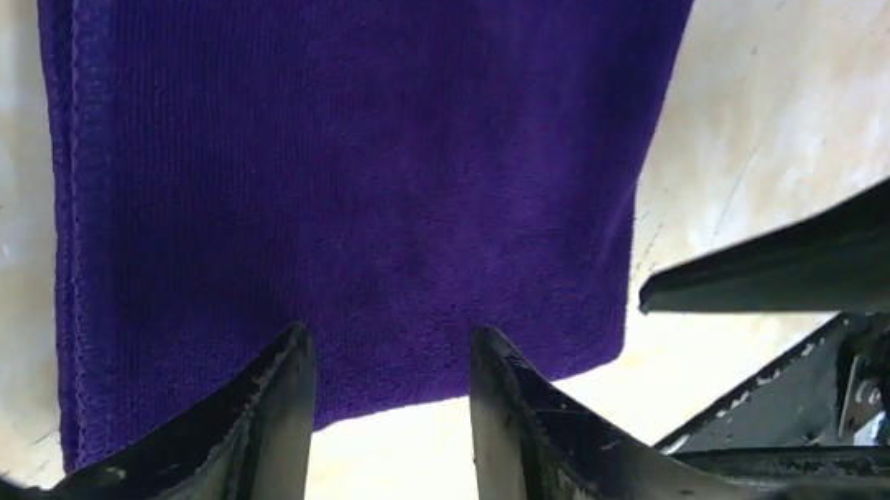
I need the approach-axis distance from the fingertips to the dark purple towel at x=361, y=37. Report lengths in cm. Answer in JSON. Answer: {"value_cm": 5.1}
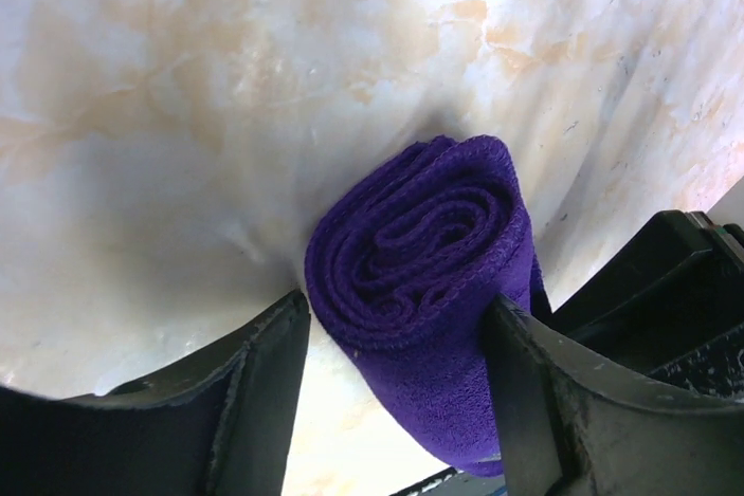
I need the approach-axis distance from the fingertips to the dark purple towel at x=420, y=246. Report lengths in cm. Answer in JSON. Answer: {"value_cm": 0.7}
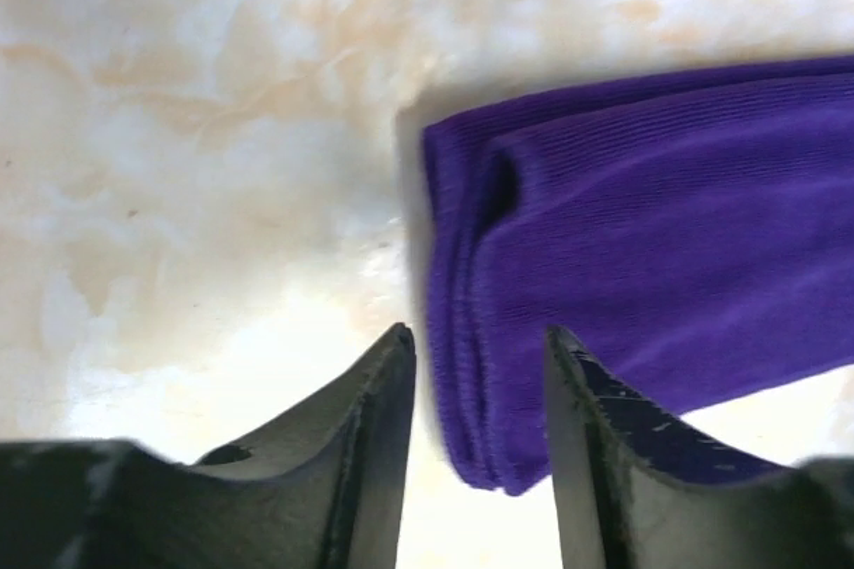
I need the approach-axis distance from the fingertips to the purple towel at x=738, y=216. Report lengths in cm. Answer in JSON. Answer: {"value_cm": 7.2}
